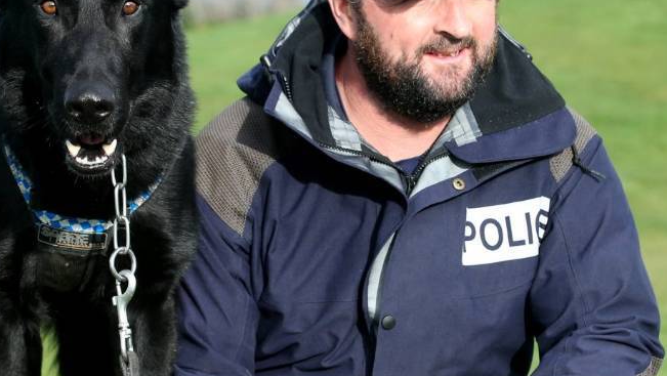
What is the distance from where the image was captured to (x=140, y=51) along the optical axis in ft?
8.43

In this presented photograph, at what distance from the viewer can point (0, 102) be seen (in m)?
2.59

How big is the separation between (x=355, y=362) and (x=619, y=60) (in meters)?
22.1

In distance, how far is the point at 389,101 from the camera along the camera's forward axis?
2640mm

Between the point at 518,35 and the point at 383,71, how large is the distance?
74.2ft

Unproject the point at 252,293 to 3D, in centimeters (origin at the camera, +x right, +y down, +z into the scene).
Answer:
(-15, 19, 260)

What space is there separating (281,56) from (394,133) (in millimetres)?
258

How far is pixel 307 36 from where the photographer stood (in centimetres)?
272

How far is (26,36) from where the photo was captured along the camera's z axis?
2.55 m

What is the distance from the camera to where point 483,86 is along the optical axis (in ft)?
8.64

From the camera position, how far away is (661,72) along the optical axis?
76.4ft

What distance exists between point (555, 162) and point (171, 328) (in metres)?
0.75

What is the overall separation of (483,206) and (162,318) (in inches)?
23.9

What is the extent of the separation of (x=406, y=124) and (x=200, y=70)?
23037 millimetres

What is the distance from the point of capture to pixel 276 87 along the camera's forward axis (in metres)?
2.59

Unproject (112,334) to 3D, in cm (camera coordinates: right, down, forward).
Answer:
(-41, 27, 262)

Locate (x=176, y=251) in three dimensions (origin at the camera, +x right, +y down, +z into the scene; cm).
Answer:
(-28, 11, 256)

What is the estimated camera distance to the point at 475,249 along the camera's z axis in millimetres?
2522
